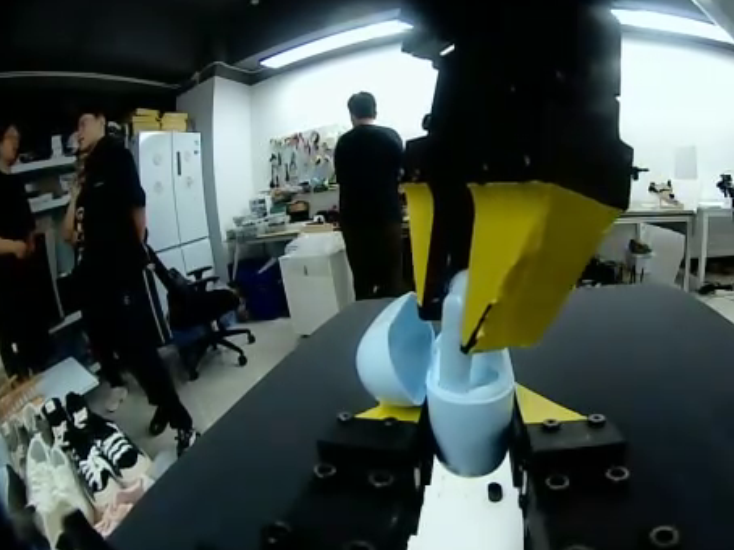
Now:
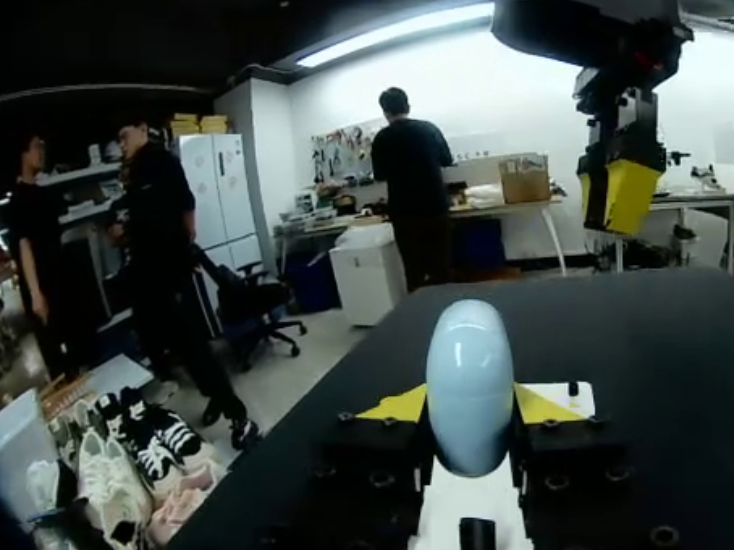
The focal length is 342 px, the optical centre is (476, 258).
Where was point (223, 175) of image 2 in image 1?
[180, 175]
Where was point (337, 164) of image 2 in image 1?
[292, 169]
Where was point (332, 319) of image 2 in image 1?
[279, 328]
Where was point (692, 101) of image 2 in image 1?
[654, 116]
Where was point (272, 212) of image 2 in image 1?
[226, 216]
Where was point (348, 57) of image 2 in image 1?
[313, 59]
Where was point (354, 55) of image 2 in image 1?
[319, 58]
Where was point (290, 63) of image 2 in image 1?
[254, 63]
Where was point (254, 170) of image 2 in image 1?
[211, 171]
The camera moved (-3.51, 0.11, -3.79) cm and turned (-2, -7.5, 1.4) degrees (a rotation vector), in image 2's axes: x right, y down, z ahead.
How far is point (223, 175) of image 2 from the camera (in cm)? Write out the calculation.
Same point in image 1: (180, 175)
Lens distortion: too large to triangulate
Estimated depth: about 258.3 cm
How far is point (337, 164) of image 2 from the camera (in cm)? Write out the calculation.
Same point in image 1: (292, 169)
Lens distortion: too large to triangulate
Estimated depth: about 338.4 cm
